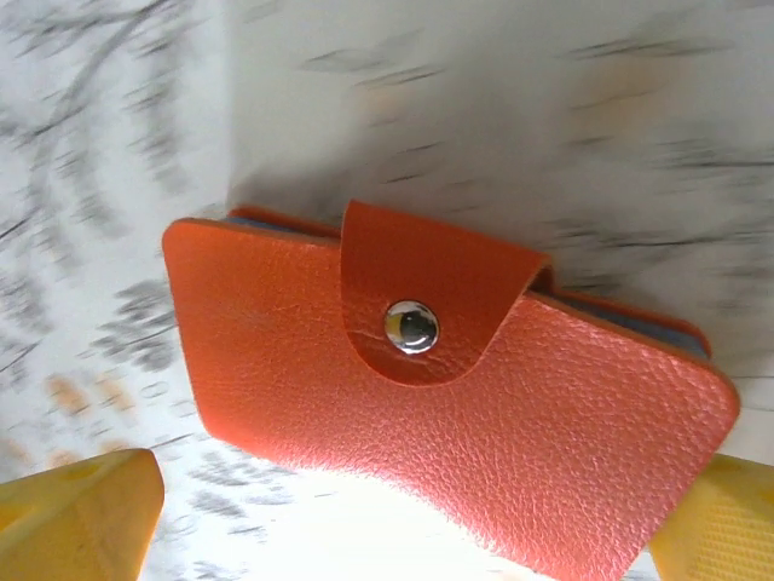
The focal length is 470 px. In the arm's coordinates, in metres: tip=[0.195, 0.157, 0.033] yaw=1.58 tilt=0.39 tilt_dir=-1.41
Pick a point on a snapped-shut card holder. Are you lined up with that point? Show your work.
Snapped-shut card holder: at (484, 412)
Spot straight below the gripper: (396, 470)
Offset right in the image ~ 0.016 m
Offset up in the image ~ 0.021 m
Image right, in the arm's axes = (cos(yaw), sin(yaw)) = (cos(1.58), sin(1.58)) = (-0.009, 1.000)
Image up, in the arm's axes = (-sin(yaw), cos(yaw)) = (-1.000, -0.009)
Move = offset right * image right + offset up * image up = 0.016 * (-0.009, 1.000) + 0.021 * (-1.000, -0.009) = (-0.021, 0.016) m
New position = tip + move = (0.195, 0.157) + (-0.021, 0.016) = (0.174, 0.173) m
Distance to move = sqrt((-0.021)**2 + 0.016**2) = 0.026 m
Lined up (within 0.02 m)? 0.026 >= 0.02, so no
